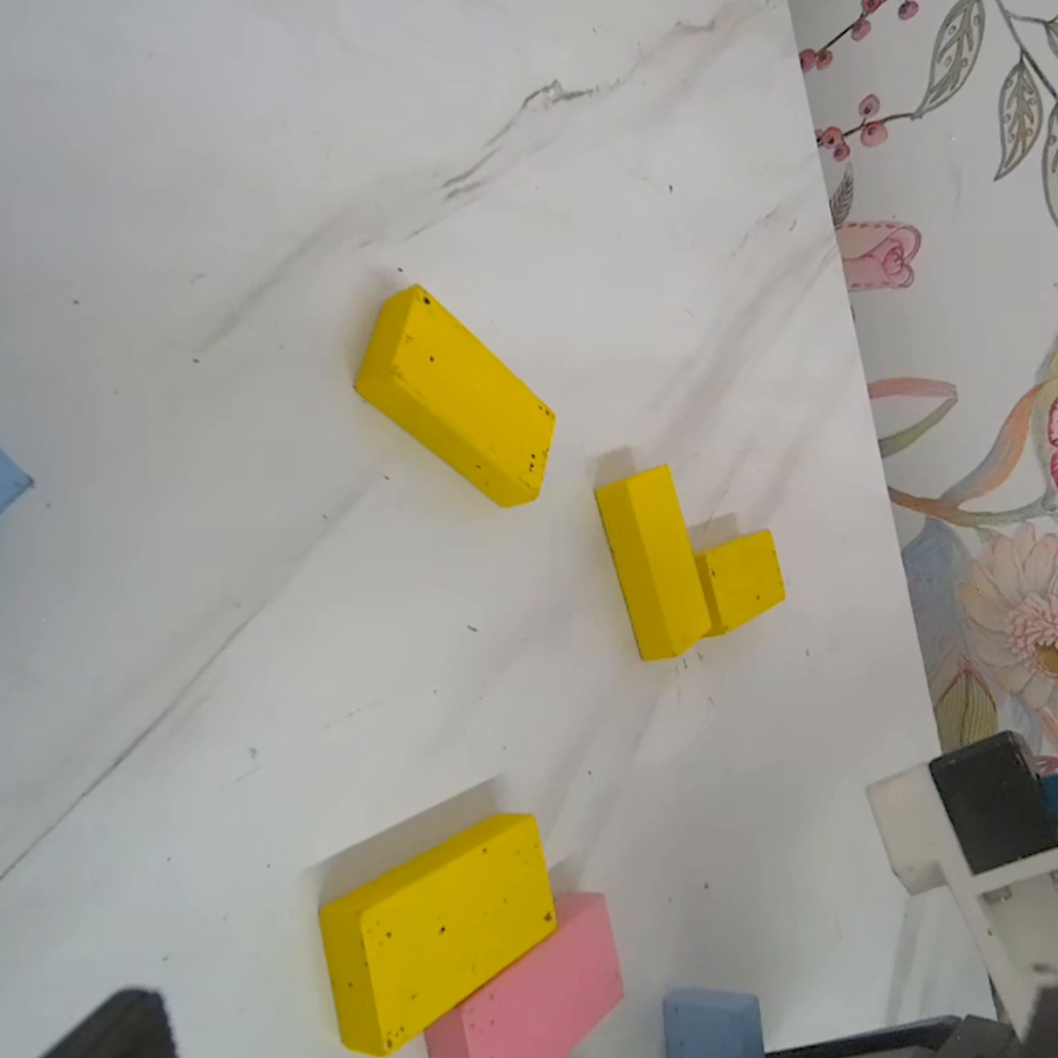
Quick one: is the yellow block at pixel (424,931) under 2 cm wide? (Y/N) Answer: N
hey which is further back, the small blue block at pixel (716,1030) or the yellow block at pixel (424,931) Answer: the small blue block
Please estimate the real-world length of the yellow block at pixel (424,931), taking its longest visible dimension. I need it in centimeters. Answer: 5.9 cm
